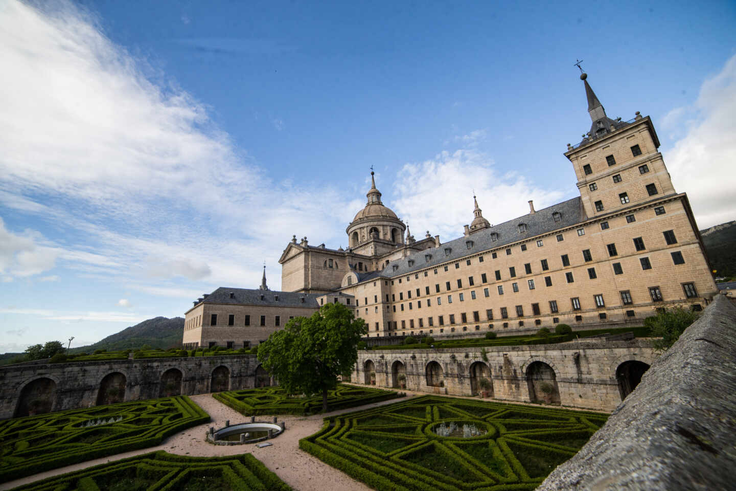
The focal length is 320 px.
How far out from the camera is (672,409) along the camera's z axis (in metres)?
2.79

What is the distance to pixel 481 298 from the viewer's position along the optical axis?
43.2 meters

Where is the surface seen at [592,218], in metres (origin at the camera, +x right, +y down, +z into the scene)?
(24.33, -2.97, 34.69)

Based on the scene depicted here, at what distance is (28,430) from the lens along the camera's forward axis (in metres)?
21.7

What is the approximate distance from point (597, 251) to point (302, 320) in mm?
31337

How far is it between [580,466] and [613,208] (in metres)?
39.6

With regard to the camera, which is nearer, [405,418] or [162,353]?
[405,418]

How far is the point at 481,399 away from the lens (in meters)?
25.7

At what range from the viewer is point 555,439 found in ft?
53.0

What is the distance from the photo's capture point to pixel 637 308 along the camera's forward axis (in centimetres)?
3055

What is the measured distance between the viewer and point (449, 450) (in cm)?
1530

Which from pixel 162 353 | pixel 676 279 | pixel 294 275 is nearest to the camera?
pixel 676 279

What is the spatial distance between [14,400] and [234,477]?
2715cm

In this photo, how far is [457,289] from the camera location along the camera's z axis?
152 feet

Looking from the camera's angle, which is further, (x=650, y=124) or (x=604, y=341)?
(x=650, y=124)

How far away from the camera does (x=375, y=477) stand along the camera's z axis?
13.1m

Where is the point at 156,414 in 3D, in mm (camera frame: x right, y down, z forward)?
(-16371, 13085, 24750)

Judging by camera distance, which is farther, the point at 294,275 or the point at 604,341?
the point at 294,275

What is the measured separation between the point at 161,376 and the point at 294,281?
37.0 metres

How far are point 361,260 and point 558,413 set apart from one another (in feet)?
186

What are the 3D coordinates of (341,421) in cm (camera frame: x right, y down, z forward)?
(-178, 1189, 2164)

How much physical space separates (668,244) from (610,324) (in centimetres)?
906

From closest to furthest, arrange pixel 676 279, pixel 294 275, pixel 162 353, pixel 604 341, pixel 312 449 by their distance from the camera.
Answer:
pixel 312 449 < pixel 604 341 < pixel 676 279 < pixel 162 353 < pixel 294 275
